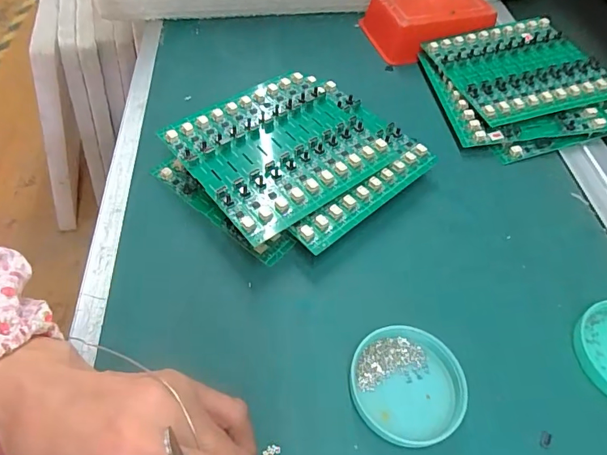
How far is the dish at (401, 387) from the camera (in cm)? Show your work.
Opposite edges: (408, 326), (408, 448)
Actual span: about 7.1 cm
Span in pixels = 448 - 326 = 122 px
Focal length: about 450 px
Distance from the camera = focal length * actual span / span in pixels = 450 * 7.1 / 122 = 26.2 cm
